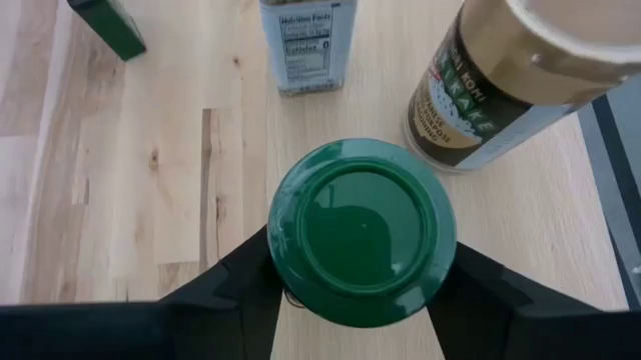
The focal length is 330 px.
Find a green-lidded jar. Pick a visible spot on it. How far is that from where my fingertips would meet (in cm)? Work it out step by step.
Where the fingertips would meet: at (352, 237), depth ≈ 10.9 cm
Green-lidded jar: at (362, 229), depth ≈ 7.5 cm
Forward = object depth - fingertip depth = 7.5 - 10.9 = -3.4 cm
Right of the fingertips ≈ -0.1 cm
Down from the fingertips ≈ -0.8 cm
Distance = √(forward² + right² + down²) = √((-3.4)² + (-0.1)² + (-0.8)²) = 3.5 cm
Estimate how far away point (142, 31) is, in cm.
38.7
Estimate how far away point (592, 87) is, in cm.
9.4
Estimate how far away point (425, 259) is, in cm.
7.6
